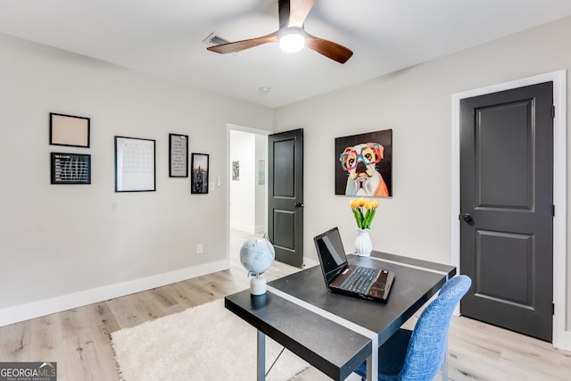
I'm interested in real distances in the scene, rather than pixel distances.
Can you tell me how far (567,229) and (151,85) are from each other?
13.7ft

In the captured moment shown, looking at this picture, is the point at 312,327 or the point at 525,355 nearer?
the point at 312,327

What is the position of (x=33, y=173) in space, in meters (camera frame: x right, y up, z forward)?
(-2.29, 0.15, 2.49)

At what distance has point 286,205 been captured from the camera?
4277mm

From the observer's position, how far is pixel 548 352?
6.64 feet

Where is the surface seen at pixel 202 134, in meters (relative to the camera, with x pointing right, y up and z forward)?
(-1.12, 0.76, 3.70)

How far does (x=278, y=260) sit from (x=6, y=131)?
3.49 m

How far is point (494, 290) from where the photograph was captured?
7.90 feet

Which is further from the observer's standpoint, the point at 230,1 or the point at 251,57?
the point at 251,57

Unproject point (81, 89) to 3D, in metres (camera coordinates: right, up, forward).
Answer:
(-2.04, 1.01, 2.75)

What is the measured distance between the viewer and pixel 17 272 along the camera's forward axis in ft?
8.00

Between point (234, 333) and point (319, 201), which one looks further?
point (319, 201)

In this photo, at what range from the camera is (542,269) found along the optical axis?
217 centimetres

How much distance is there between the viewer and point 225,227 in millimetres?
3965

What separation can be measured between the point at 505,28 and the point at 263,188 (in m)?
5.31

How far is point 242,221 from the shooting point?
279 inches

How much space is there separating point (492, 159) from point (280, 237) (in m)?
2.94

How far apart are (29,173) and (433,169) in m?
3.81

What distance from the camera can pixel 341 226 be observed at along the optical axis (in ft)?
11.9

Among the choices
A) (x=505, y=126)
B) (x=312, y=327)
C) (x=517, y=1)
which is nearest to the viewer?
(x=312, y=327)

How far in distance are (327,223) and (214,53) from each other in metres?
2.46

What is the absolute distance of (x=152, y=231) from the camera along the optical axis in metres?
3.27

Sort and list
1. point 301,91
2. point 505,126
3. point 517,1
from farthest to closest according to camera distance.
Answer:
point 301,91 → point 505,126 → point 517,1
